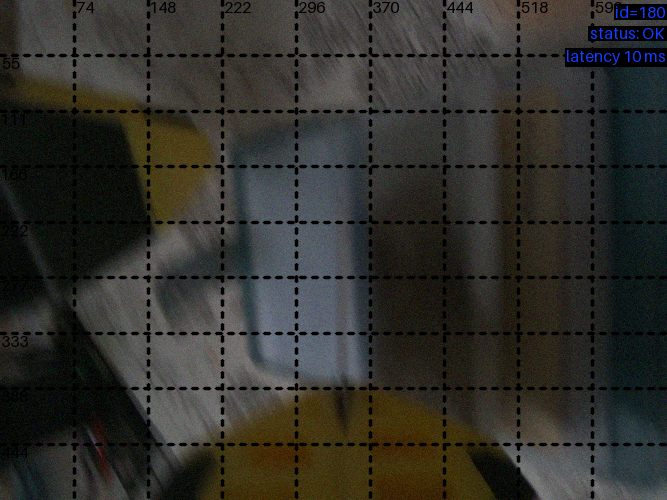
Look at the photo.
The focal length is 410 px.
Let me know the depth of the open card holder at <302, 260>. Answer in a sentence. It's roughly 0.162 m from the lens.
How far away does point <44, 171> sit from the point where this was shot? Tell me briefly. About 0.107 m from the camera.
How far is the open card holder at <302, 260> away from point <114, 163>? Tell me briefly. Around 0.074 m, point to point.
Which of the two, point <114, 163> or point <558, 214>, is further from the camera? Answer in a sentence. Point <114, 163> is the more distant one.
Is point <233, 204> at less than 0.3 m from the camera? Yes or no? Yes.
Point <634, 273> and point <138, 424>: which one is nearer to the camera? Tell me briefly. Looks like point <634, 273>.
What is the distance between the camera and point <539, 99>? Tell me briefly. 0.094 m or so.
